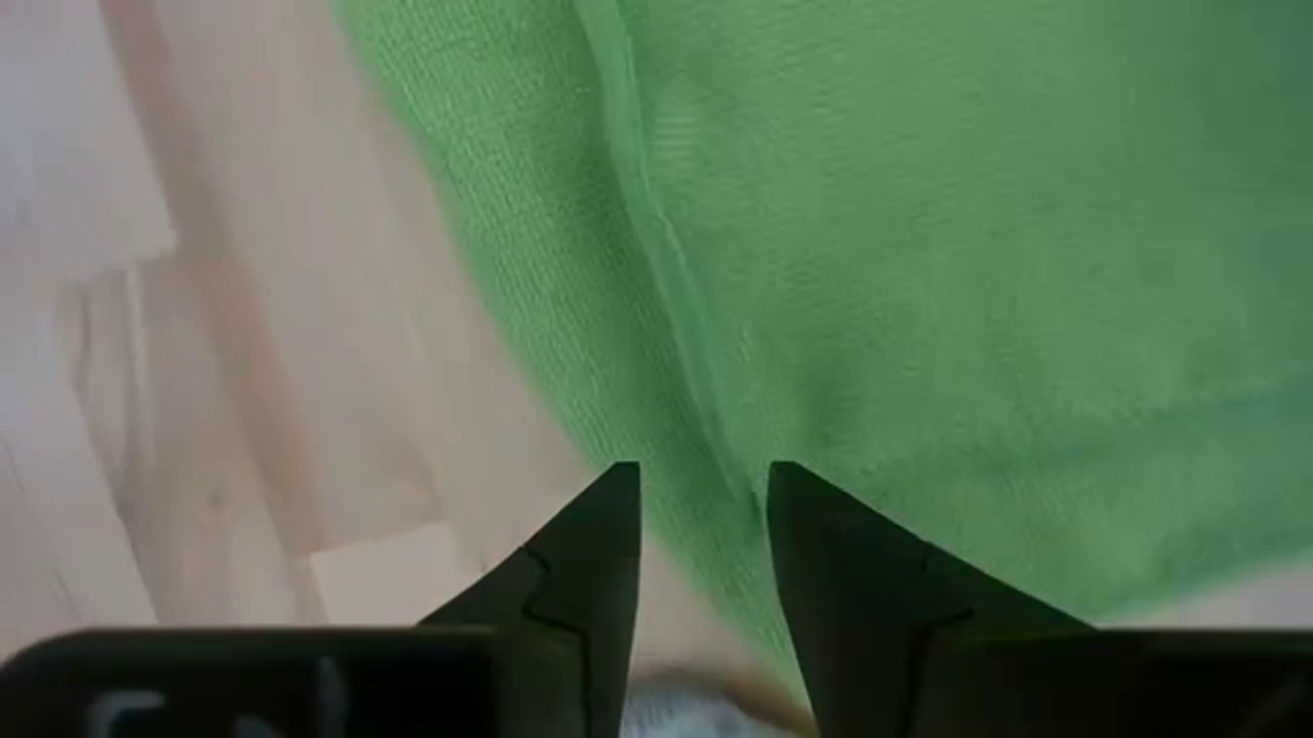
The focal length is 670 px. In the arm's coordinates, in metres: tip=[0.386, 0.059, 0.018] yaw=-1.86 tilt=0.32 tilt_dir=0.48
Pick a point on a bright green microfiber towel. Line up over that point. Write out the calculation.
Bright green microfiber towel: at (887, 238)
Where the gripper would land: (731, 447)
Error right in the picture: about 0.028 m
Error up in the picture: about 0.042 m
Picture right, in the arm's axes = (cos(yaw), sin(yaw)) = (cos(-1.86), sin(-1.86)) = (-0.285, -0.958)
Picture up, in the arm's axes = (-sin(yaw), cos(yaw)) = (0.958, -0.285)
Move = error right * picture right + error up * picture up = 0.028 * (-0.285, -0.958) + 0.042 * (0.958, -0.285) = (0.032, -0.039) m
Goal = tip + move = (0.386, 0.059) + (0.032, -0.039) = (0.418, 0.020) m
Distance to move = sqrt(0.032^2 + (-0.039)^2) = 0.050 m
Lined up already (within 0.02 m)? 0.050 >= 0.02, so no
